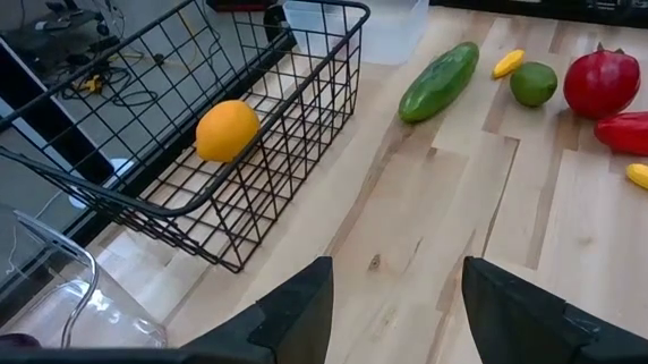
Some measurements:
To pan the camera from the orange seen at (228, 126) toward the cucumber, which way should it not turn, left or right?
left
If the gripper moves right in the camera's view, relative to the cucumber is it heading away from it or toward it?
toward it
